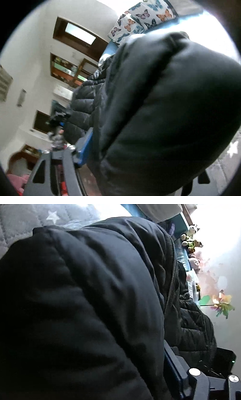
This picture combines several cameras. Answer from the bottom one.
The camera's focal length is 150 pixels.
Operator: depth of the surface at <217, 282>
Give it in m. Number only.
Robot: 1.808
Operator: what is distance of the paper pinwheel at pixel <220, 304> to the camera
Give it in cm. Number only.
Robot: 146.8
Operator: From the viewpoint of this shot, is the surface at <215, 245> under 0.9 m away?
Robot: Nope
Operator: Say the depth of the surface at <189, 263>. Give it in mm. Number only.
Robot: 2013
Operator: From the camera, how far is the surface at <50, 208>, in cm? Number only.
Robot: 16.9
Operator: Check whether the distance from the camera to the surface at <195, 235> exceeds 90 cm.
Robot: Yep
